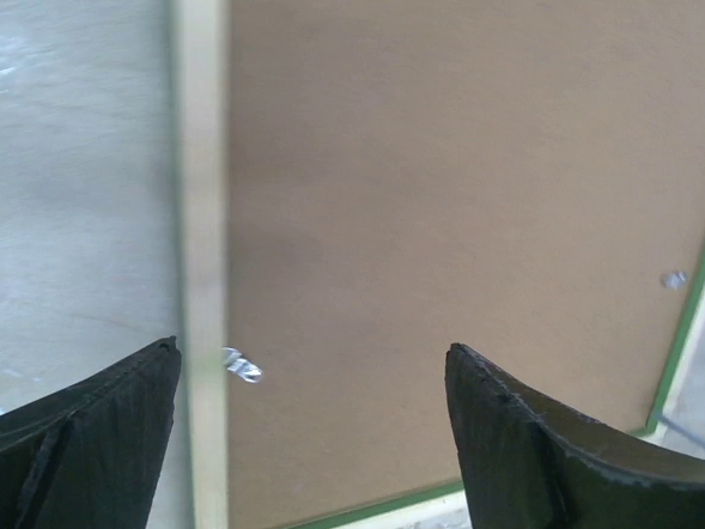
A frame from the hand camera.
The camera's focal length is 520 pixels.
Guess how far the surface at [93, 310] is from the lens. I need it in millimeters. 200mm
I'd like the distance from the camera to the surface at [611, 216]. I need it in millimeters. 286mm
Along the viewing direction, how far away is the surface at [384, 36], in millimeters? 201mm
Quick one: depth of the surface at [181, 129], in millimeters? 182mm
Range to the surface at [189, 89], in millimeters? 175mm
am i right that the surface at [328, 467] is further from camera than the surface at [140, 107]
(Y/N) Y
